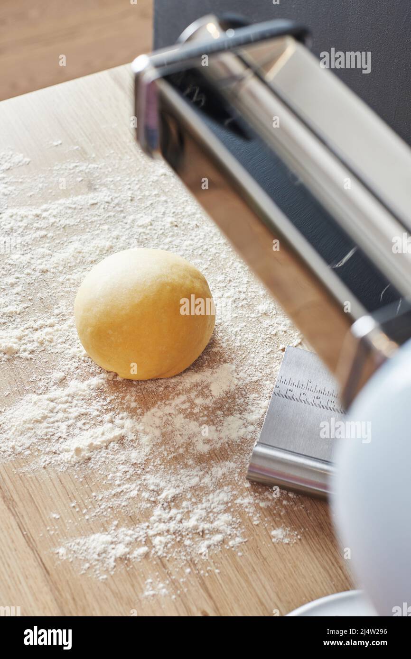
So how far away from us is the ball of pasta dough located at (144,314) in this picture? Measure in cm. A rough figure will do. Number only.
64
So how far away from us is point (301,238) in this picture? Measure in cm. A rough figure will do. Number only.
40
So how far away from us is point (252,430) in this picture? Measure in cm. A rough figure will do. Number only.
66
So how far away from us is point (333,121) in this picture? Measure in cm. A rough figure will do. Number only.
42
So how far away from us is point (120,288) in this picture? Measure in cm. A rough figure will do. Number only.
65
